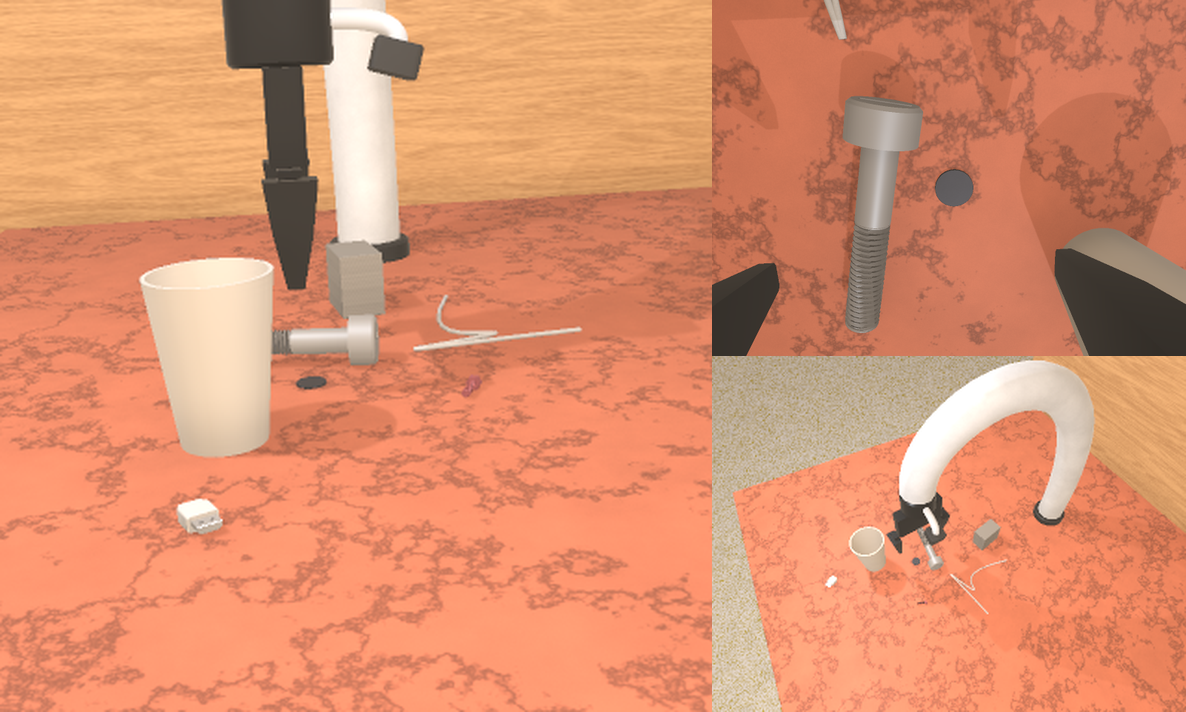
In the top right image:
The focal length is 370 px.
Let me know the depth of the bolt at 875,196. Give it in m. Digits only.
0.188
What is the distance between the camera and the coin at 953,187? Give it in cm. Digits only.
21.8
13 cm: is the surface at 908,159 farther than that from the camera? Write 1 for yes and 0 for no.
1
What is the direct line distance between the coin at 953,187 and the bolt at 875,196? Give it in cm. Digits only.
5.0
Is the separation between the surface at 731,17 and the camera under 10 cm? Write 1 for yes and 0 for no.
0
